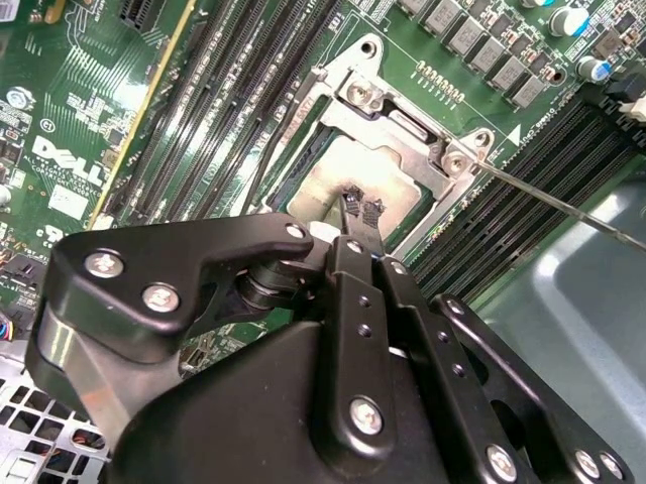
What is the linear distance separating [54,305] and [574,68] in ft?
0.561

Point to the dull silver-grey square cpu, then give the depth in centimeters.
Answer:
(328, 180), 15.3 centimeters

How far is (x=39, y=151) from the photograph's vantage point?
151 mm

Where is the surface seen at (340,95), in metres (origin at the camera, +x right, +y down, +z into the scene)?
(0.007, -0.050, 0.139)

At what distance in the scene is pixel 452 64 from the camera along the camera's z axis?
0.139m

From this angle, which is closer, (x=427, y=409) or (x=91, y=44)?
(x=427, y=409)

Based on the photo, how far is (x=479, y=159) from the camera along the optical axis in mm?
155

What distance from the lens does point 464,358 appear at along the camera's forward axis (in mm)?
94

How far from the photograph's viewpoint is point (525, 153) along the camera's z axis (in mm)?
157

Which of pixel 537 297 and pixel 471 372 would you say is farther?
pixel 537 297

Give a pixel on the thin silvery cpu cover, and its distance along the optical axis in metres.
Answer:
[414,151], 0.149 metres

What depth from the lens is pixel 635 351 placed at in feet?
0.447

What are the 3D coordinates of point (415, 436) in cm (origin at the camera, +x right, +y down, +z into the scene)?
(1.7, 3.7, 7.4)

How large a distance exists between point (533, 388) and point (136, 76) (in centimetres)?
15.6

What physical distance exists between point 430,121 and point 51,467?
0.254 meters

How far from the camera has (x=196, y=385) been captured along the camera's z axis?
6.3cm

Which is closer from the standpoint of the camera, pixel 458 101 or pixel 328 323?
pixel 328 323

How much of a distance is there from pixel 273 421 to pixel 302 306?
0.179ft

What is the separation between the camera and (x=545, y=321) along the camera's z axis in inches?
6.58

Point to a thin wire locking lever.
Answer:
(565, 207)
